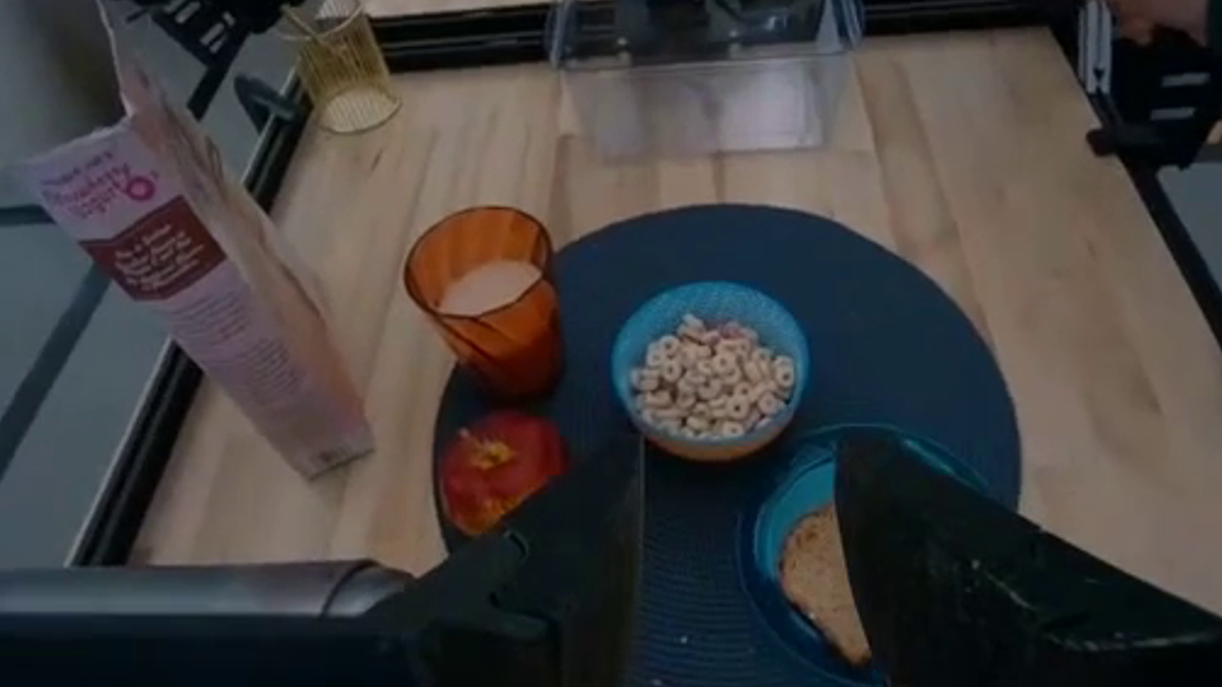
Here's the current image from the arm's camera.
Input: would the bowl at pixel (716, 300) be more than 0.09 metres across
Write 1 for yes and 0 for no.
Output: 1
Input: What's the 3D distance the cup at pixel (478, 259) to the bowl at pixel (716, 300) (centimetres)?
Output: 15.9 centimetres
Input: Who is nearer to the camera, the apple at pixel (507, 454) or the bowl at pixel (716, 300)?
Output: the apple
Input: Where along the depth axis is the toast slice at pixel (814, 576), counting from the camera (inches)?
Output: 17.8 inches
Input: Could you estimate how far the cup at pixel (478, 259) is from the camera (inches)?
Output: 20.3 inches
